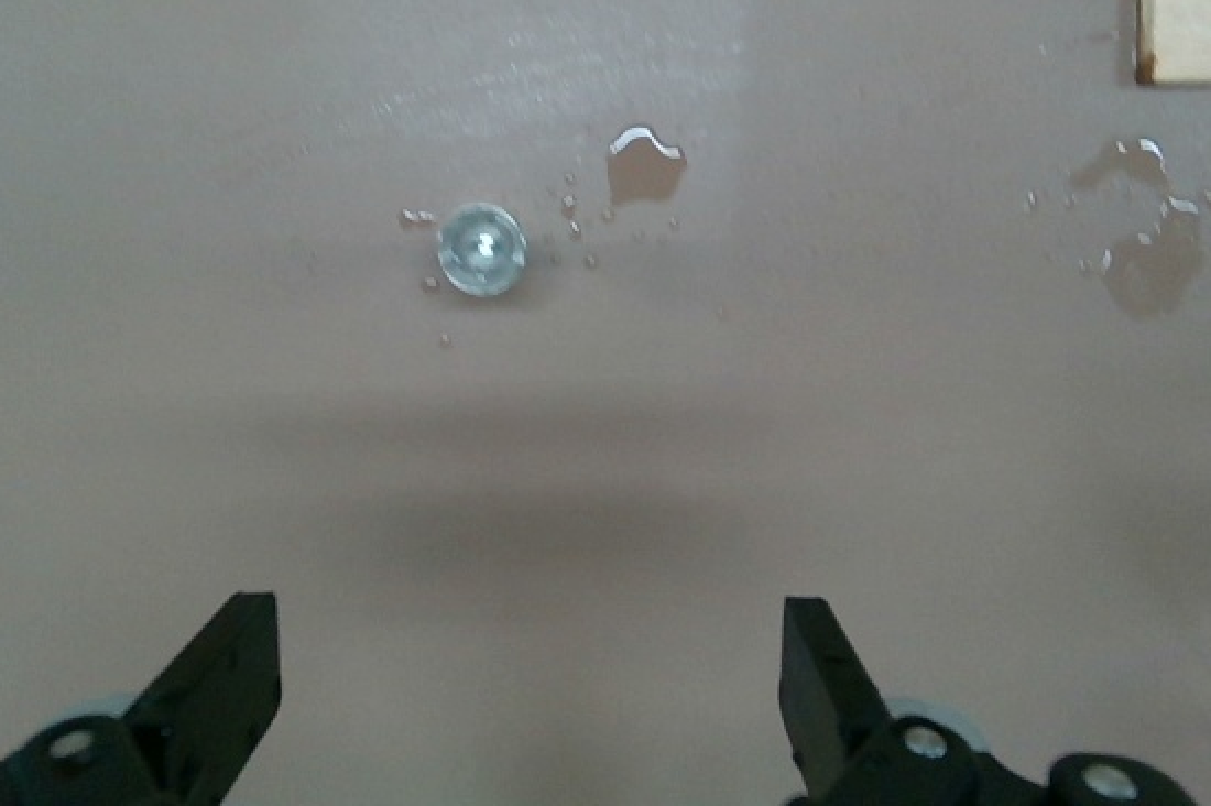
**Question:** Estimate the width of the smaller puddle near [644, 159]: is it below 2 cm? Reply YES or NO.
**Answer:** NO

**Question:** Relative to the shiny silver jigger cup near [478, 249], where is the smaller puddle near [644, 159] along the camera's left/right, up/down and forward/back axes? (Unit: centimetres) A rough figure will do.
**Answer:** right by 11 cm; up by 6 cm; forward by 1 cm

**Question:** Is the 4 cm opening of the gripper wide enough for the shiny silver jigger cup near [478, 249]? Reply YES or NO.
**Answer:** NO

